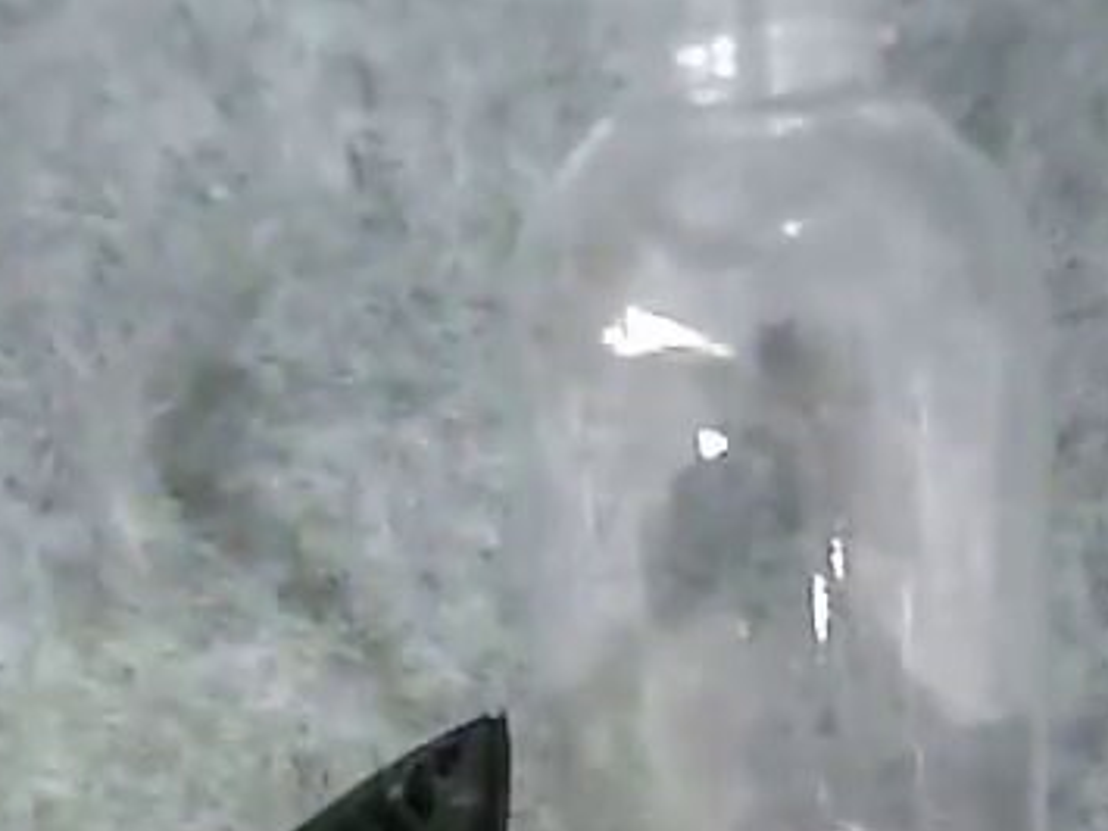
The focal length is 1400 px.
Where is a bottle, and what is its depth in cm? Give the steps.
Location: (784, 738)
Edges: (533, 571), (1041, 574)
Size in pixels = sqrt((1041 - 533)**2 + (574 - 571)**2) = 508 px
Real size ~ 4.8 cm
Depth = focal length * real size / size in pixels = 1400 * 4.8 / 508 = 13.2 cm
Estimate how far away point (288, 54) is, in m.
0.12
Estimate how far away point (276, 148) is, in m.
0.12
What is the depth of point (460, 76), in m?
0.12
